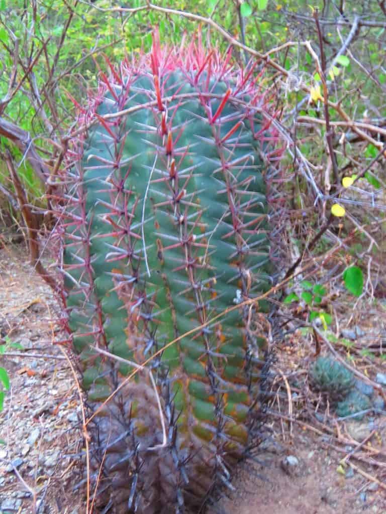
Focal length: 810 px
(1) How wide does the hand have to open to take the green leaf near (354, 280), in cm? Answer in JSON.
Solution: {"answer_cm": 2.4}
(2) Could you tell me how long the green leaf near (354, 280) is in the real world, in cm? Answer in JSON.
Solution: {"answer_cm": 3.8}
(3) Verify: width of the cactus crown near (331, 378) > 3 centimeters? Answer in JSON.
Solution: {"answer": true}
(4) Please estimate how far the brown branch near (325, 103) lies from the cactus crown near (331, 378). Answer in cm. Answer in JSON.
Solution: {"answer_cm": 44.7}
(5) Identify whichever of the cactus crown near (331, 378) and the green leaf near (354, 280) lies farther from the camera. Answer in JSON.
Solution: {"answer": "cactus crown"}
